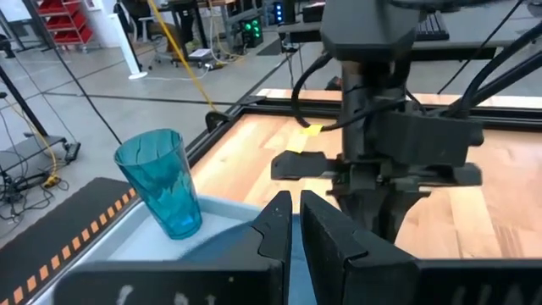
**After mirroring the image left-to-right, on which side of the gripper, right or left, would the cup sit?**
right

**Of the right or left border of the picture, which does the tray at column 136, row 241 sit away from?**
right

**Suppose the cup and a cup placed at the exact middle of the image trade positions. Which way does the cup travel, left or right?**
left

